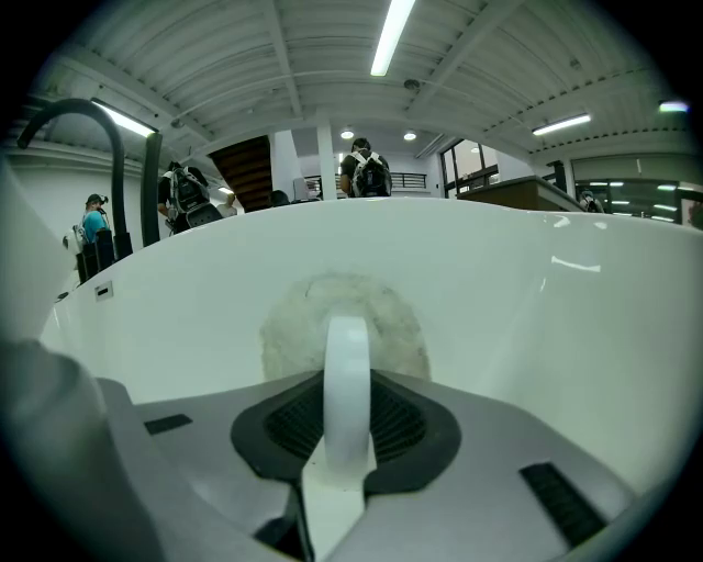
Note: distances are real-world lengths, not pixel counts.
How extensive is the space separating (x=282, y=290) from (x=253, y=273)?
2.5 cm

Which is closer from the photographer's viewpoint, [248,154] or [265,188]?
[248,154]

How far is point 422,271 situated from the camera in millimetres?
109

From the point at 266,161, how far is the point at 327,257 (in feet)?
13.25

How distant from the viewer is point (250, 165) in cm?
270.0

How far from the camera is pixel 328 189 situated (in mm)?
2303

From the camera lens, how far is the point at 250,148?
2.38 metres

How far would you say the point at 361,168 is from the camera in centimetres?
126.1

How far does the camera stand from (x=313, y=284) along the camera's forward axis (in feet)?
0.35

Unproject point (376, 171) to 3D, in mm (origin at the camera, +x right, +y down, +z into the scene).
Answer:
(217, -995, 1270)

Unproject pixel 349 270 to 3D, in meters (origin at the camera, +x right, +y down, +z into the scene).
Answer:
(-0.001, -0.010, 0.109)

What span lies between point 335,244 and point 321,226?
0.01 meters

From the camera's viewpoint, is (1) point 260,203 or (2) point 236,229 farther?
(1) point 260,203

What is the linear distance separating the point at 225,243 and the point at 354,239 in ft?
0.31

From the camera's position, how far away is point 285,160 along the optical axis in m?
2.83

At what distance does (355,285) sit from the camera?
0.352 ft

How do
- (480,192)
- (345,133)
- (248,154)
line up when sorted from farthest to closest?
(345,133)
(248,154)
(480,192)
